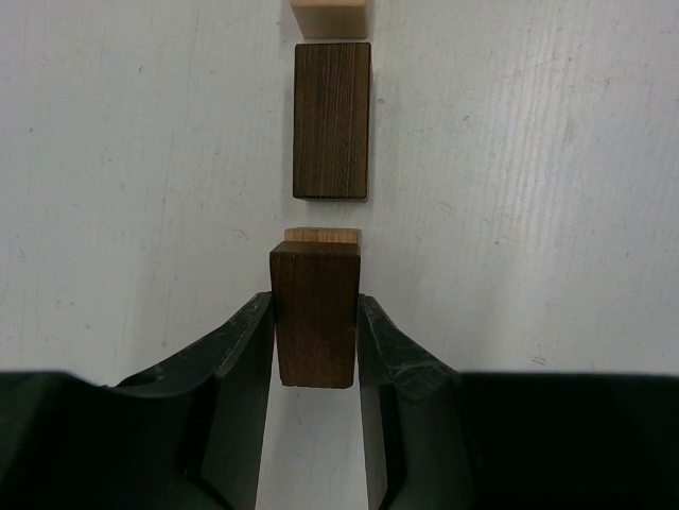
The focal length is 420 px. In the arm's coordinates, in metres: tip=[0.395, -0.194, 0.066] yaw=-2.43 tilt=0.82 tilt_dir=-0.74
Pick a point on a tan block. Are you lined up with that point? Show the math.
Tan block: at (324, 235)
Where the gripper would land if lowered vertically: (316, 305)
Gap right in the picture ≈ 0.000 m
Gap up in the picture ≈ 0.025 m
Picture right, in the arm's axes = (cos(yaw), sin(yaw)) = (cos(-2.43), sin(-2.43)) = (-0.757, -0.653)
Picture up, in the arm's axes = (-sin(yaw), cos(yaw)) = (0.653, -0.757)
Move = gap right × picture right + gap up × picture up = 0.000 × (-0.757, -0.653) + 0.025 × (0.653, -0.757) = (0.016, -0.019) m
New position = tip + move = (0.395, -0.194) + (0.016, -0.019) = (0.411, -0.213) m
Distance to move = √(0.016² + (-0.019)²) = 0.025 m
Lined up (within 0.02 m)? 0.025 ≥ 0.02, so no
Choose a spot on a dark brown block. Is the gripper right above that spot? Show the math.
Dark brown block: at (315, 320)
Where the gripper would land if lowered vertically: (316, 305)
Gap right in the picture ≈ 0.000 m
Gap up in the picture ≈ -0.005 m
Picture right, in the arm's axes = (cos(yaw), sin(yaw)) = (cos(-2.43), sin(-2.43)) = (-0.757, -0.653)
Picture up, in the arm's axes = (-sin(yaw), cos(yaw)) = (0.653, -0.757)
Move = gap right × picture right + gap up × picture up = 0.000 × (-0.757, -0.653) + (-0.005) × (0.653, -0.757) = (-0.003, 0.004) m
New position = tip + move = (0.395, -0.194) + (-0.003, 0.004) = (0.392, -0.190) m
Distance to move = √((-0.003)² + 0.004²) = 0.005 m
Lined up (within 0.02 m)? 0.005 < 0.02, so yes
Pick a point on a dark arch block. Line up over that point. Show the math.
Dark arch block: at (331, 119)
Where the gripper would land if lowered vertically: (316, 305)
Gap right in the picture ≈ 0.003 m
Gap up in the picture ≈ 0.070 m
Picture right, in the arm's axes = (cos(yaw), sin(yaw)) = (cos(-2.43), sin(-2.43)) = (-0.757, -0.653)
Picture up, in the arm's axes = (-sin(yaw), cos(yaw)) = (0.653, -0.757)
Move = gap right × picture right + gap up × picture up = 0.003 × (-0.757, -0.653) + 0.070 × (0.653, -0.757) = (0.043, -0.055) m
New position = tip + move = (0.395, -0.194) + (0.043, -0.055) = (0.438, -0.249) m
Distance to move = √(0.043² + (-0.055)²) = 0.070 m
Lined up already (within 0.02 m)? 0.070 ≥ 0.02, so no
